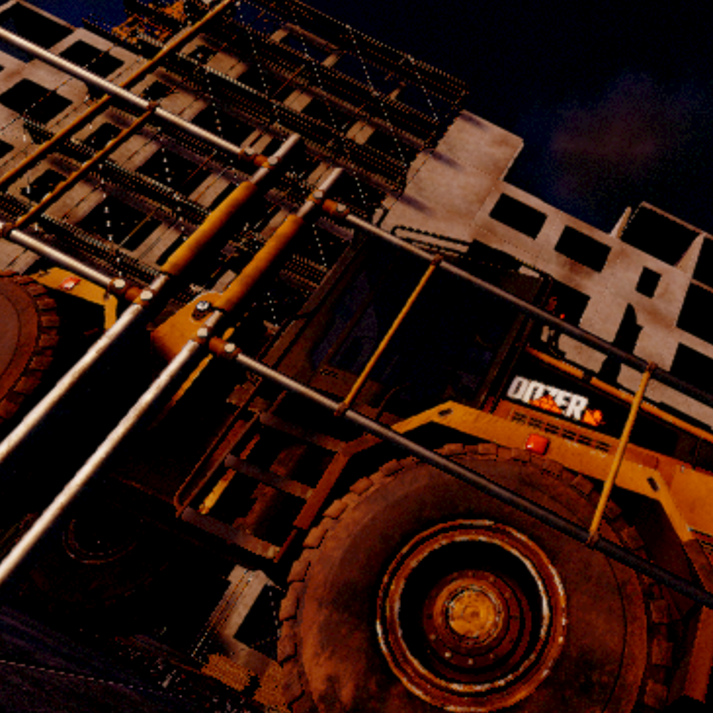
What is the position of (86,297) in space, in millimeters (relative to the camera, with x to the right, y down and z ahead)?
(-1978, -415, 5076)

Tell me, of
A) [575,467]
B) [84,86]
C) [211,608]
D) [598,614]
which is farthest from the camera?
[84,86]

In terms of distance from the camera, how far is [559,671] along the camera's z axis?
2638 millimetres

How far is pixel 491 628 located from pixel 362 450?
130 centimetres

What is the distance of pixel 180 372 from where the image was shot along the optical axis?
1414 mm

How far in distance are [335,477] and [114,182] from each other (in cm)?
3204

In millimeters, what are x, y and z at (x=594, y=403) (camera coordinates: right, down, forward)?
(1904, 377, 4738)

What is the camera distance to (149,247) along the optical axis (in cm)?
3064

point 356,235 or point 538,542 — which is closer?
point 538,542

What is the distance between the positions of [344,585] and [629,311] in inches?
156

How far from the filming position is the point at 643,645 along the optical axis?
263 centimetres

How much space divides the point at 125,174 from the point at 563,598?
105 feet

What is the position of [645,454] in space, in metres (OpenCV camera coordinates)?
(2.13, 0.72, 4.29)

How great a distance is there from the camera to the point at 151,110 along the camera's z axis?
1.77m

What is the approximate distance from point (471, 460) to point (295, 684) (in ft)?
4.68

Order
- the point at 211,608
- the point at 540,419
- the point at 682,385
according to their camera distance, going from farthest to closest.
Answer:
1. the point at 211,608
2. the point at 540,419
3. the point at 682,385

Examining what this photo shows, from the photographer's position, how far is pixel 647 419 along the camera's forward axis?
457 centimetres

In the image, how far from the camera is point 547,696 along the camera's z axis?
2.58 m

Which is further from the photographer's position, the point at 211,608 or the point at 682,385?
the point at 211,608

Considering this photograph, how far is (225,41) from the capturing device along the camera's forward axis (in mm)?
38513

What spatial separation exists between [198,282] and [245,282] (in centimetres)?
3527

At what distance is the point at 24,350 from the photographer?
4.54 m
